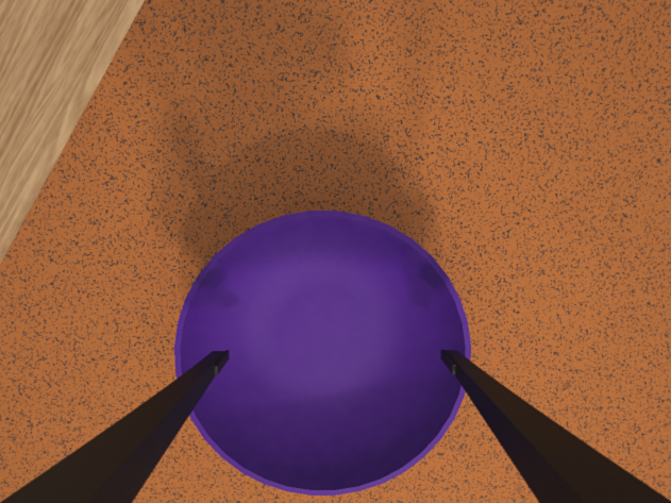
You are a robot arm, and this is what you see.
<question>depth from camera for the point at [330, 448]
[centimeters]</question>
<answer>approximately 18.3 centimeters</answer>
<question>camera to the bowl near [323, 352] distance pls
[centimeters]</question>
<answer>approximately 19.3 centimeters</answer>
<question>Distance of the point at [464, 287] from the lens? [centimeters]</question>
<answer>approximately 19.4 centimeters</answer>
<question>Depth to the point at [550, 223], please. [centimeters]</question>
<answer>approximately 19.1 centimeters</answer>
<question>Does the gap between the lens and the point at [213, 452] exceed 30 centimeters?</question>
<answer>no</answer>
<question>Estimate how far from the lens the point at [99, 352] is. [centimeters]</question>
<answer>approximately 19.6 centimeters</answer>
